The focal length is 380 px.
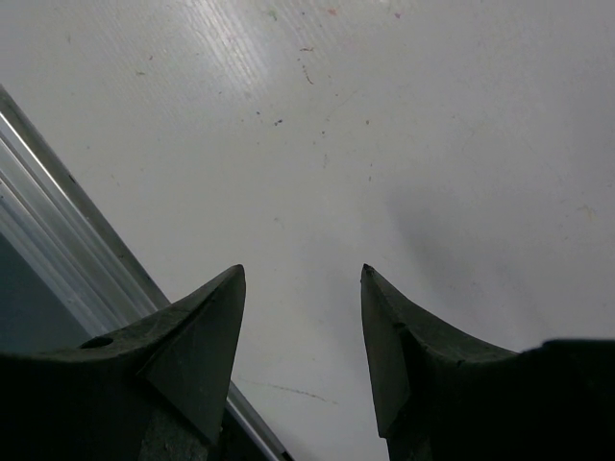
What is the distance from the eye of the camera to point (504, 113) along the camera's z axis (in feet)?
0.800

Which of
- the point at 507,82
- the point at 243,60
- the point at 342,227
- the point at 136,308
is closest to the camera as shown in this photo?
the point at 507,82

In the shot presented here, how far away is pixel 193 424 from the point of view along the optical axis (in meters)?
0.090

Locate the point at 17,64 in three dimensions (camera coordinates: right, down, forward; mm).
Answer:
(-230, -127, 290)

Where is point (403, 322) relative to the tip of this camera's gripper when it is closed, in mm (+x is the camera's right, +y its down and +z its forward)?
(26, 4, -59)

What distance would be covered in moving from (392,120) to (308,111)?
0.058 meters

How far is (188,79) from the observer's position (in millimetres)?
270

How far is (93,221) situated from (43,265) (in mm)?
78

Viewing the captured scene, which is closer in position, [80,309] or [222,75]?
[222,75]

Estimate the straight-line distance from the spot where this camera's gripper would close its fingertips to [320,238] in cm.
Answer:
15.1

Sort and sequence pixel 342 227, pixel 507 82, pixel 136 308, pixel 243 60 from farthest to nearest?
1. pixel 136 308
2. pixel 342 227
3. pixel 243 60
4. pixel 507 82

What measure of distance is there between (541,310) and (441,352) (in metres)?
0.272

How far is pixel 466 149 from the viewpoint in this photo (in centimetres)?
25.6

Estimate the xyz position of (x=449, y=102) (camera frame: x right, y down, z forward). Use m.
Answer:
(0.088, -0.083, 0.247)

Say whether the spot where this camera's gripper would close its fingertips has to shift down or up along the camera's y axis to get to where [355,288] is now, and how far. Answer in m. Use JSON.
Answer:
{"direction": "down", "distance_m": 0.031}

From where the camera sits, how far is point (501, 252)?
279 mm

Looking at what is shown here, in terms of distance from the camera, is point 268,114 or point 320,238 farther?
point 320,238

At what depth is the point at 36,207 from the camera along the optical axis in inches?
13.17

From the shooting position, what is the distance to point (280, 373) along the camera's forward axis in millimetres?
361

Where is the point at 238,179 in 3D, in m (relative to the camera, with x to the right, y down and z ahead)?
(-0.059, -0.038, 0.293)

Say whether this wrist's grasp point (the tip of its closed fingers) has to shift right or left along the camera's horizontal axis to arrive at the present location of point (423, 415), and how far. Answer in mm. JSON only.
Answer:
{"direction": "right", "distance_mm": 24}

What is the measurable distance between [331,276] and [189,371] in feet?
0.747

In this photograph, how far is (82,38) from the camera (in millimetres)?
273

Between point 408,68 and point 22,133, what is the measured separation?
1.024 feet

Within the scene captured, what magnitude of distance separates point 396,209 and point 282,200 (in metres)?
0.086

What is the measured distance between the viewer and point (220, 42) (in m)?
0.257

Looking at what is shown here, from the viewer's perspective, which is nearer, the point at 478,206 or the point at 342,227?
the point at 478,206
